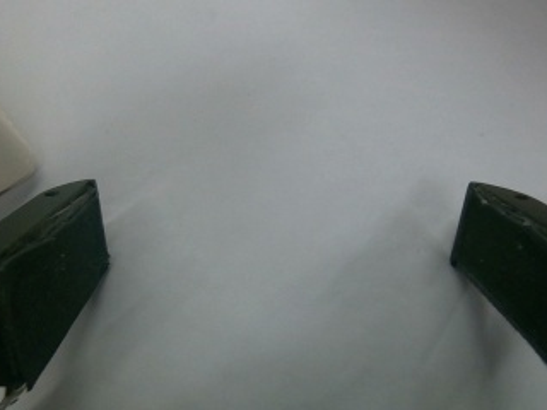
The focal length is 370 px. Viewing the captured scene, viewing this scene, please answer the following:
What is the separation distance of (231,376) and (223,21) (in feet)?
0.376

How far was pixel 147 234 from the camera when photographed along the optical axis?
9.5 centimetres

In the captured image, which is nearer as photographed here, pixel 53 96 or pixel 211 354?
pixel 211 354

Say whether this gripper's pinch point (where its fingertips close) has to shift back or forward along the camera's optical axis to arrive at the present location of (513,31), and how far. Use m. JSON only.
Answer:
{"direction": "forward", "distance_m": 0.029}

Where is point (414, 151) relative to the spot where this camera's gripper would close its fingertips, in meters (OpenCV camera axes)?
(0.038, -0.023, 0.002)

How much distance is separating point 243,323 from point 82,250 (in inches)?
1.56

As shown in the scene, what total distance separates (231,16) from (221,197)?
0.238 ft

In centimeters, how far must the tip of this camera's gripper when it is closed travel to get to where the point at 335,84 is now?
5.0

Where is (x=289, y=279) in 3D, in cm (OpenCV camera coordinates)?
(0.4, 1.9, 9.4)

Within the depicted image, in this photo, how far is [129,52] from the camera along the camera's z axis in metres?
0.122

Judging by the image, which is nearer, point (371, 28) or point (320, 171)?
point (320, 171)

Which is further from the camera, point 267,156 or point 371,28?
point 371,28

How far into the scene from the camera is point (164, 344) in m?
0.084

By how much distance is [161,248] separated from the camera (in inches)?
3.69

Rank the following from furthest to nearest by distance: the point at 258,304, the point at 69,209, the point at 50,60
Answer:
the point at 50,60
the point at 258,304
the point at 69,209

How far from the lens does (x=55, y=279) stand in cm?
6.4

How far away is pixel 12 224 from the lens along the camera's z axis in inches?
2.42

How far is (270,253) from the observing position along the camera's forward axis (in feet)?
0.313

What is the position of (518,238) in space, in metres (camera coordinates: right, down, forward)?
(0.044, 0.006, 0.068)

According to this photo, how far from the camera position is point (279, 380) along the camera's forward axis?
83mm

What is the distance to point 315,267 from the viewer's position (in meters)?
0.096

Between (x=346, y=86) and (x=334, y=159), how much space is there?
0.029m

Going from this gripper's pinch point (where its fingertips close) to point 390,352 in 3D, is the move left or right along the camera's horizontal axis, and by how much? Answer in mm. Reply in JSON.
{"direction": "right", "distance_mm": 23}

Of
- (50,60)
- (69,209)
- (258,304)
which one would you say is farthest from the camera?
(50,60)

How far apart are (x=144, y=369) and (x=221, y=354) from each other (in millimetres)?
17

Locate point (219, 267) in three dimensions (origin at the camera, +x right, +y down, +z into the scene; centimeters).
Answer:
(-1.4, 1.6, 9.3)
